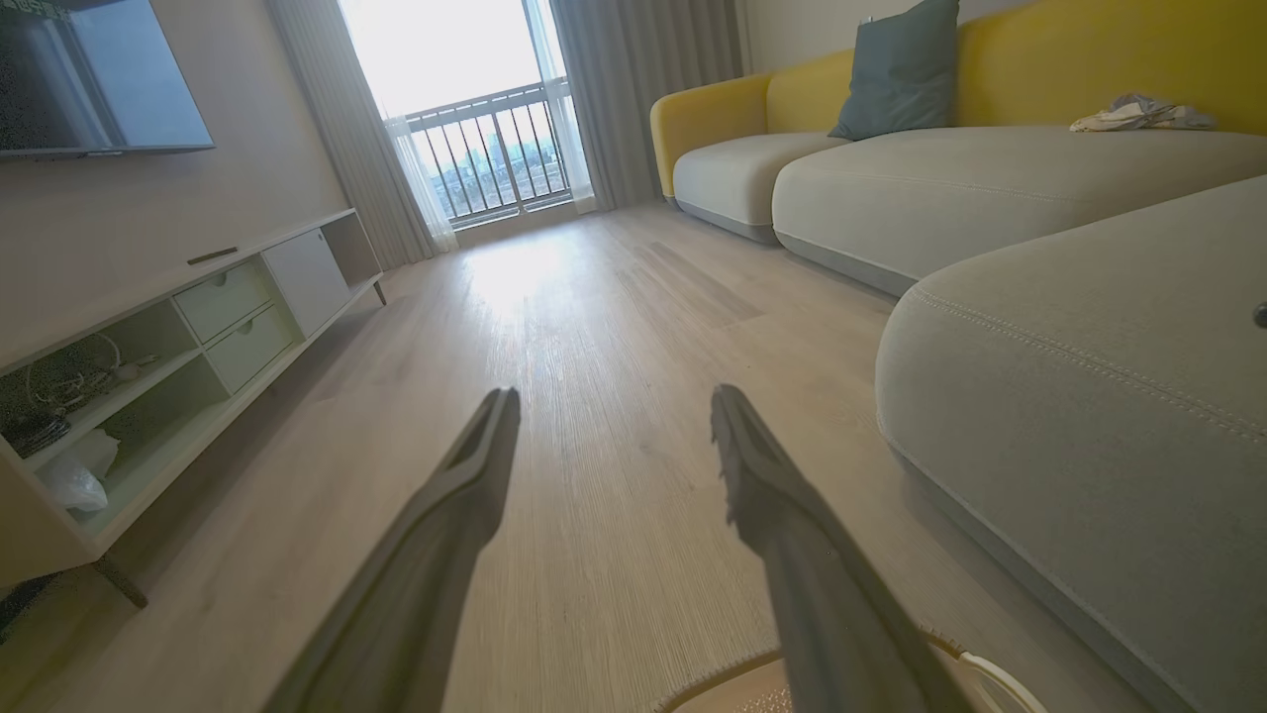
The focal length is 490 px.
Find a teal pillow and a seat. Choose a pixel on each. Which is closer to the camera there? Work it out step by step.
Teal pillow: pixel (899, 100), depth ≈ 157.1 cm
Seat: pixel (724, 171), depth ≈ 208.6 cm
Comparison: 157.1 < 208.6
Closer to the camera: teal pillow
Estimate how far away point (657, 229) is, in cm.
268.6
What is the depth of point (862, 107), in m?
1.702
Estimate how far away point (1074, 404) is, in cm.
40.5
